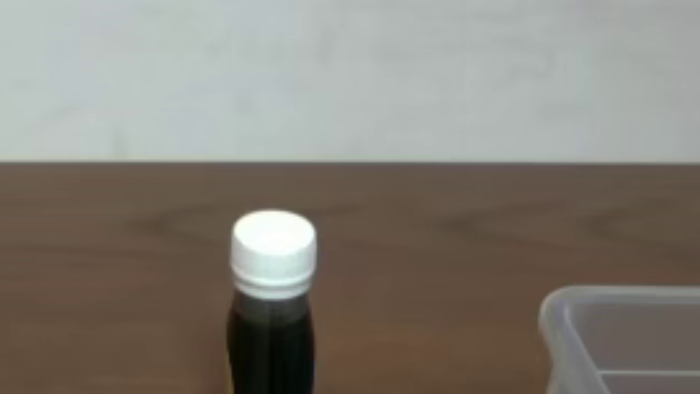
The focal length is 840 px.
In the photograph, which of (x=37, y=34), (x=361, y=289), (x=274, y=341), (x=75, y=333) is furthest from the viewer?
(x=37, y=34)

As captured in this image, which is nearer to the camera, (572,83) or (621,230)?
(621,230)

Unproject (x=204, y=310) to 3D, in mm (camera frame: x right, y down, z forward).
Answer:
(-79, 61, 442)

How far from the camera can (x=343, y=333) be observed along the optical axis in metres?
0.433

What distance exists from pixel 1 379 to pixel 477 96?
0.388m

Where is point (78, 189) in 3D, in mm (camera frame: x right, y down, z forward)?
(-186, -5, 559)

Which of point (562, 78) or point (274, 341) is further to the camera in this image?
point (562, 78)

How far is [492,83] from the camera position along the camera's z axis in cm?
62.1

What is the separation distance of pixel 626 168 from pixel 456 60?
0.527 feet

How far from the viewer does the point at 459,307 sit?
0.466 meters

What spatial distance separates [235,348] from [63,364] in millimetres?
134

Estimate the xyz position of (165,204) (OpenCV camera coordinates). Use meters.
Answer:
(-0.123, 0.005, 0.548)

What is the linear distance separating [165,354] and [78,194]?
0.195 meters

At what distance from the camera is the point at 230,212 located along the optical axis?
1.796ft

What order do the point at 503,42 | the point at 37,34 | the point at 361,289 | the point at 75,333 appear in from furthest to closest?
the point at 503,42 → the point at 37,34 → the point at 361,289 → the point at 75,333

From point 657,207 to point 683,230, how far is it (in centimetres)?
3.4

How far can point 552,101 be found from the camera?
24.93 inches

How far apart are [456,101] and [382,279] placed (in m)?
0.188

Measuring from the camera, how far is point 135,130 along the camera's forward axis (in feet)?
1.963

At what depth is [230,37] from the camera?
0.581 metres

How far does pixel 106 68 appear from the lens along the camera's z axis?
0.577 metres

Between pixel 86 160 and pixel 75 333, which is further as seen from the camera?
pixel 86 160

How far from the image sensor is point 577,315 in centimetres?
28.2
